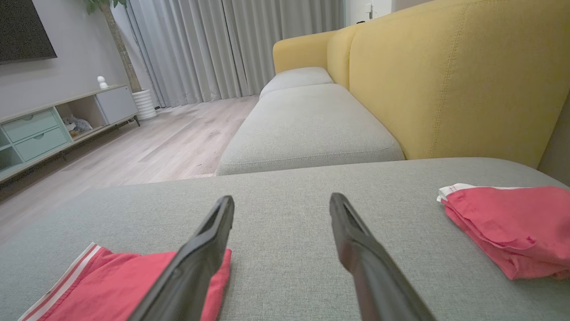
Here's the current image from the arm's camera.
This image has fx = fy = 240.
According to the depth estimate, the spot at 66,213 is 19.2 inches from the camera.
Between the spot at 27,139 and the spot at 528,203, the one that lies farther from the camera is the spot at 27,139.
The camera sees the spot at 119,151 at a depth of 82.5 inches.
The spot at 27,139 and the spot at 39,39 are 40.8 inches apart.
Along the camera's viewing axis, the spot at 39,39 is 79.8 inches out.
